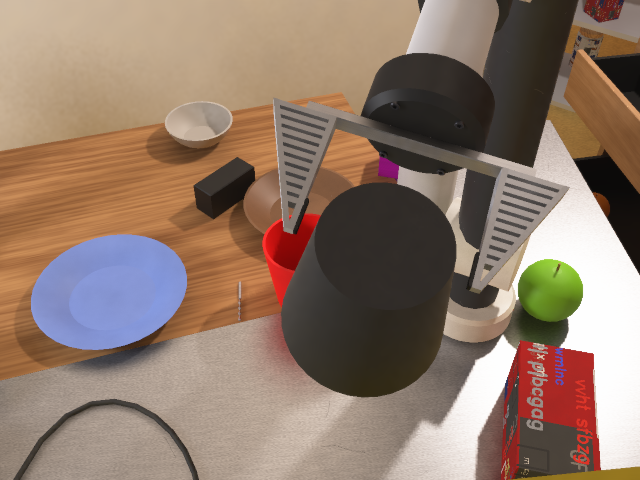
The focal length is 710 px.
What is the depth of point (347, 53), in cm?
132.4
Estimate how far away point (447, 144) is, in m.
0.376
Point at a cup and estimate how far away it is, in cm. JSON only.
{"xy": [371, 291], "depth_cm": 29.3}
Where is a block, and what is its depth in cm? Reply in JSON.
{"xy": [224, 187], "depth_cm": 86.3}
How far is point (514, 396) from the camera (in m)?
0.642
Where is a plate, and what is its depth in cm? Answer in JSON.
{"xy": [108, 292], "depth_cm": 78.8}
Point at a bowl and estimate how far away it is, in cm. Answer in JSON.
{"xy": [199, 123], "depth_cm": 101.0}
